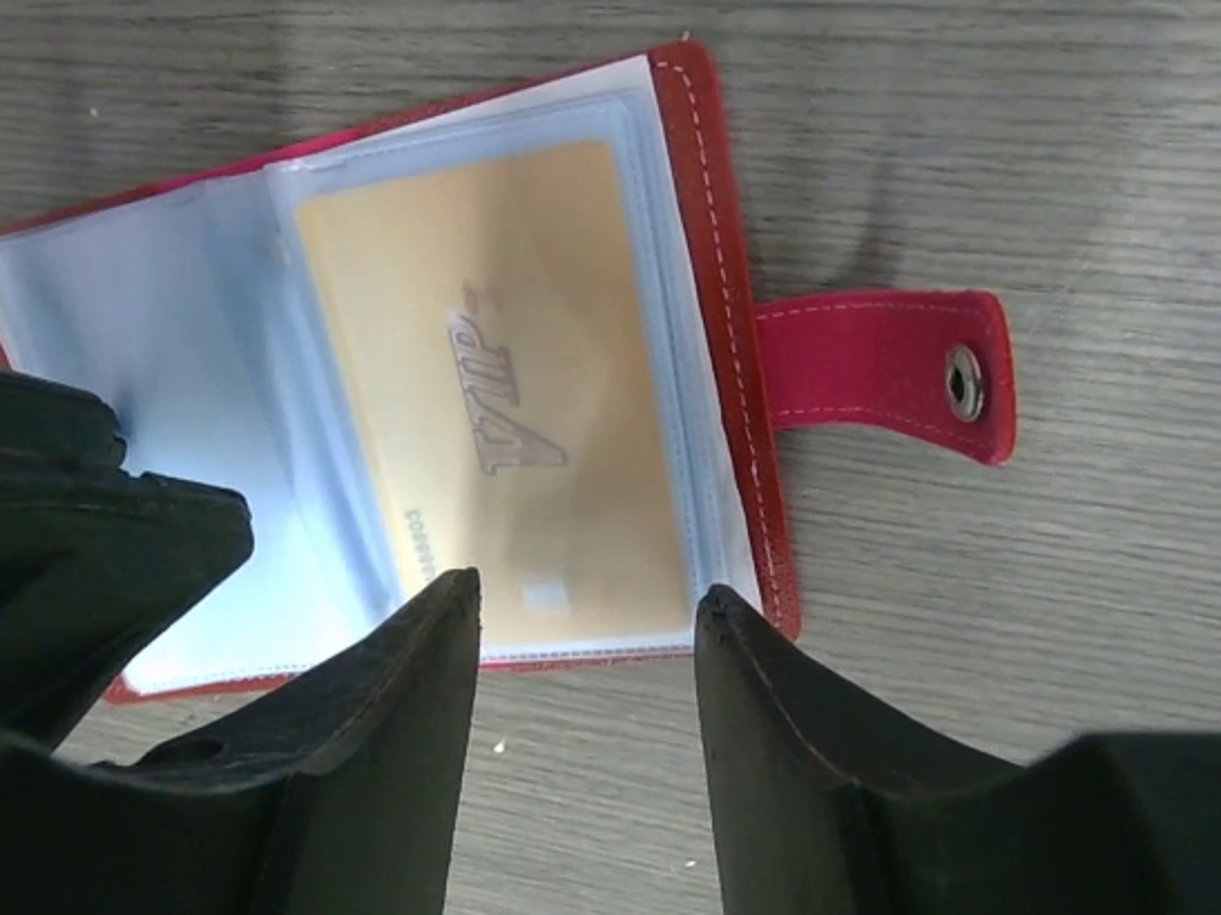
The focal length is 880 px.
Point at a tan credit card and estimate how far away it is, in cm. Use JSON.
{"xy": [478, 297], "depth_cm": 14.3}
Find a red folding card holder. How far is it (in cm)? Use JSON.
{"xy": [916, 364], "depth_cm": 11.9}
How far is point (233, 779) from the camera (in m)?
0.062
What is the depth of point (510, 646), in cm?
16.8
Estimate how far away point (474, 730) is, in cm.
19.0
